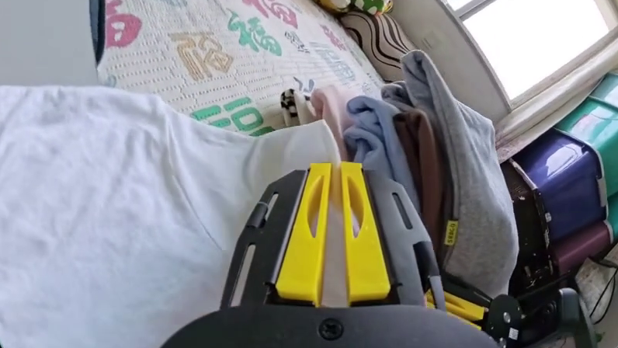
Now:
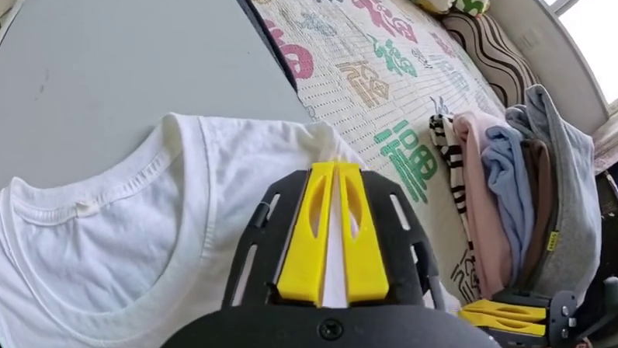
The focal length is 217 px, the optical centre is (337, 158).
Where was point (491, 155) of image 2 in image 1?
[356, 133]
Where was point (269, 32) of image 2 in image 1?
[105, 1]
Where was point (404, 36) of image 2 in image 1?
[282, 19]
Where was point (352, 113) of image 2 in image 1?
[168, 85]
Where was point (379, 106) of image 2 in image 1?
[210, 80]
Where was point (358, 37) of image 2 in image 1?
[213, 10]
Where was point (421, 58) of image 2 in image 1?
[295, 41]
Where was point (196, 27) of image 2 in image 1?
out of view
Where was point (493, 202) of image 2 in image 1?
hidden
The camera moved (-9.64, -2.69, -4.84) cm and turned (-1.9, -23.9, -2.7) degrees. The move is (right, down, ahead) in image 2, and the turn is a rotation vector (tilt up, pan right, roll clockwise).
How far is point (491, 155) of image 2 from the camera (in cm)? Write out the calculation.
Match in image 1: (356, 133)
Lens distortion: too large to triangulate
Depth by eye ≈ 24.9 cm
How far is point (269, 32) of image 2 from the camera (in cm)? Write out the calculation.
Match in image 1: (105, 1)
Lens distortion: too large to triangulate
Depth by eye ≈ 24.6 cm
